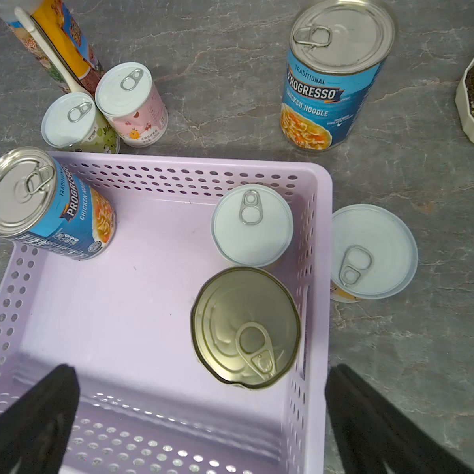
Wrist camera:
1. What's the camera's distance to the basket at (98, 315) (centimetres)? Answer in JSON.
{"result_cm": 31.4}
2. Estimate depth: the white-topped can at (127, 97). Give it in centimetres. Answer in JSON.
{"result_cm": 31.9}
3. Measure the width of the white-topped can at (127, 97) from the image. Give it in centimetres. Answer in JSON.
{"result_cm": 6.7}
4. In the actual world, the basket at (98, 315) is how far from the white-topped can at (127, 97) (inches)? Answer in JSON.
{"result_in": 9.6}
